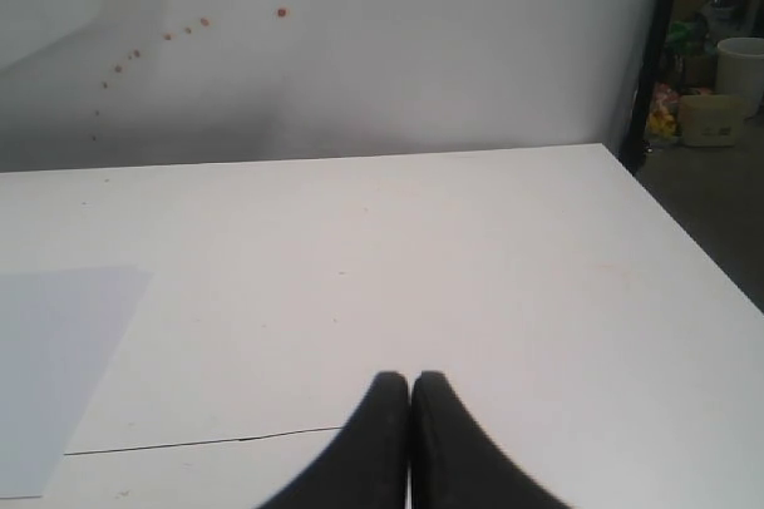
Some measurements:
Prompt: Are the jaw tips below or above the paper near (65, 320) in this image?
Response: below

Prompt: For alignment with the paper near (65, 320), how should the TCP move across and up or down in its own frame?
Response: left 23.5 centimetres, down 11.0 centimetres

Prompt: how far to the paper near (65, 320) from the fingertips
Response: 40.0 centimetres

